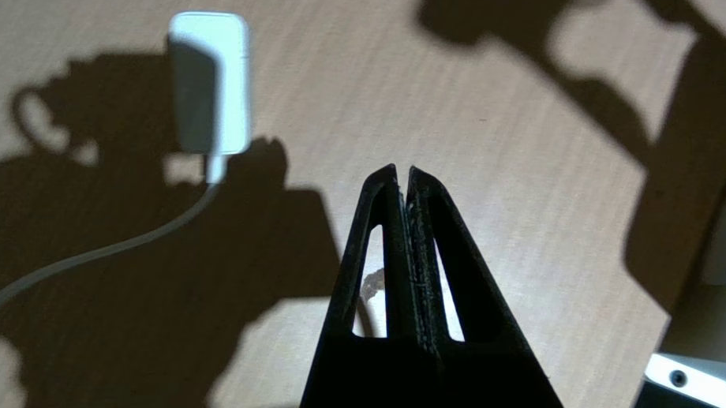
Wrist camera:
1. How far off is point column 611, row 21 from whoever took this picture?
Approximately 259 mm.
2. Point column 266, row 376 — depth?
Approximately 242 mm.
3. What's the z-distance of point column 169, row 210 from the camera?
Approximately 240 mm.
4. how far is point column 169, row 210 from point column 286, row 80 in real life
Approximately 83 mm.
